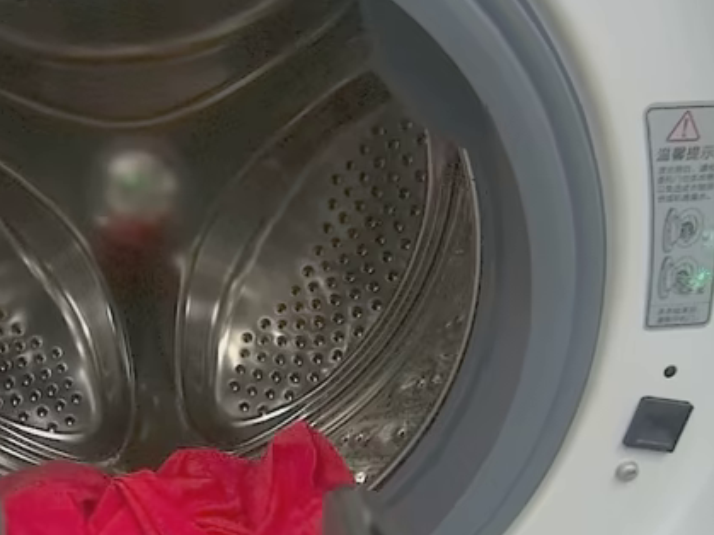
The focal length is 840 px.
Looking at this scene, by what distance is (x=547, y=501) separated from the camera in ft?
1.146

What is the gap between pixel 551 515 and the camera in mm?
352

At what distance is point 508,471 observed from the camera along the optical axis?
13.29 inches

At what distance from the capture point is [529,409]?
33.1 cm

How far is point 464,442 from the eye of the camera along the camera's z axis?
35.1cm

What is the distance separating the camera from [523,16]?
0.926 ft

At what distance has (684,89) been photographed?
0.306 meters

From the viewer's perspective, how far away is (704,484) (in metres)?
0.357

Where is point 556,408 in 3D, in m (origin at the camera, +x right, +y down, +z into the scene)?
(0.073, 0.054, 0.332)

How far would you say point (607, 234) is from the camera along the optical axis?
320 mm
